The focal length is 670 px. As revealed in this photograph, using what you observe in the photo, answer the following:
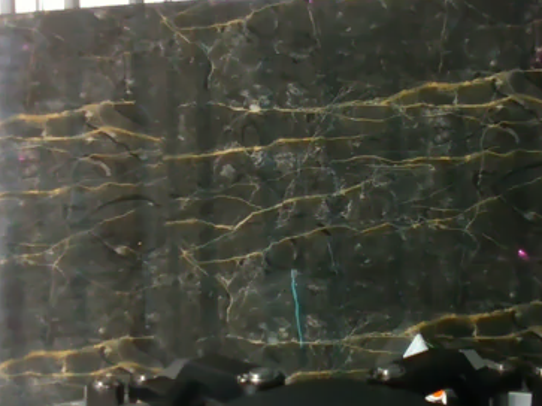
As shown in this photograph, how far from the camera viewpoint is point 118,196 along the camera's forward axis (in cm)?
43.6

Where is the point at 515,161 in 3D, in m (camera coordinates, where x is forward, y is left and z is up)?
(0.416, -0.156, 0.026)

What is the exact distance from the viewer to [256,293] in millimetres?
433

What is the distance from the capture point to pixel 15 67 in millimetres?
437

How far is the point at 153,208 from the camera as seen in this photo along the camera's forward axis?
435 mm

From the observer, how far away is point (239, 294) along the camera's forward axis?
434 millimetres

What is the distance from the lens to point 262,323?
43.4cm

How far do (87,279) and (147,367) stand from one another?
0.219ft

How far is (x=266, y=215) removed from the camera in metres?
0.430

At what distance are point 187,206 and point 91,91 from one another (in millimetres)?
93

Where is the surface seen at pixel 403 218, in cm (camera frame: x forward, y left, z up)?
(42.3, -8.4, -1.0)

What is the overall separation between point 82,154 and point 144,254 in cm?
7.3

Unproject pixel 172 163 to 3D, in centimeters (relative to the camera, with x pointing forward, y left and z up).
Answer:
(43.3, 6.2, 2.5)

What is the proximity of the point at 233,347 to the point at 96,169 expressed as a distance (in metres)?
0.141

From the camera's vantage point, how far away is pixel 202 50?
0.428 m

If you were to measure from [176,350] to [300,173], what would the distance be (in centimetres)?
13.5

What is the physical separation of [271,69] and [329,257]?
125 mm

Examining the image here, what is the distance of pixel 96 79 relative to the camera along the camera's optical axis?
0.434 metres
